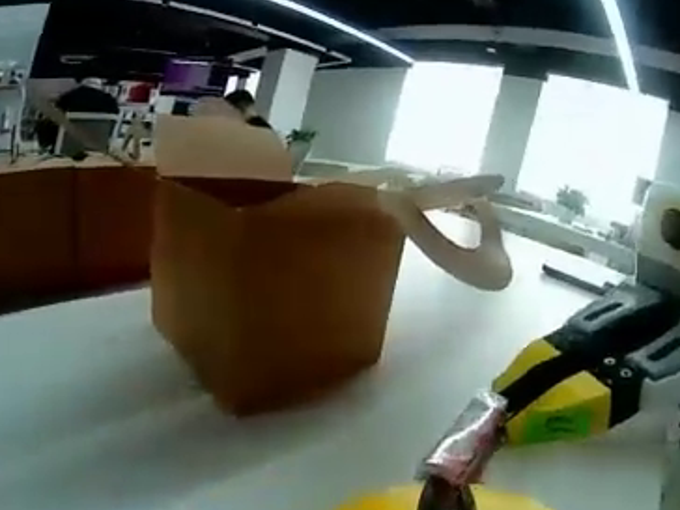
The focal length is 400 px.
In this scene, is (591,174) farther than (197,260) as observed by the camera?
Yes

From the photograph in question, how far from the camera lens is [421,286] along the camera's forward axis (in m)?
0.356

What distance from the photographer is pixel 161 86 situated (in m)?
2.910

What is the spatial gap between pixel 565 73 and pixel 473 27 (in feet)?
3.861

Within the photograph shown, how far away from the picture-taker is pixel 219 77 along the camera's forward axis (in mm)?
2965

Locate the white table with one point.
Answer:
(90, 460)

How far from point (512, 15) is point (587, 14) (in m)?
0.807

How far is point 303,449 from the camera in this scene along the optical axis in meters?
0.136

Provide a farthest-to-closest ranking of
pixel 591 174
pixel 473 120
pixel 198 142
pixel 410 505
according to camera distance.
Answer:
pixel 473 120, pixel 591 174, pixel 198 142, pixel 410 505

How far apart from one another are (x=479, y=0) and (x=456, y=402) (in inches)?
162.66

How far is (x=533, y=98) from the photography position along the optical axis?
3964 millimetres

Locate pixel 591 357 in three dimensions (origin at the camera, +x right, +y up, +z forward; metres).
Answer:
(0.127, -0.051, 0.167)

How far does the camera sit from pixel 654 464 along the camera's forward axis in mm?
127

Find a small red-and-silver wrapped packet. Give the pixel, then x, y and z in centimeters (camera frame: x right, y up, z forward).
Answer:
[464,439], at (4.5, -7.0, 13.3)

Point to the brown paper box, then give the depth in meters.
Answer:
[268,283], 0.139 meters

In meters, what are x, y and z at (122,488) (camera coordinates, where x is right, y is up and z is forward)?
(-0.077, -0.070, 0.099)

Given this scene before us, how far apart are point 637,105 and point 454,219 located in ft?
12.791

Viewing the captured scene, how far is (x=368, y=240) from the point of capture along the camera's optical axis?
6.69 inches

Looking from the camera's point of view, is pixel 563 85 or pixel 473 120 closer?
pixel 563 85

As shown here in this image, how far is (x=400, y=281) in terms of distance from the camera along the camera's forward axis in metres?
0.367
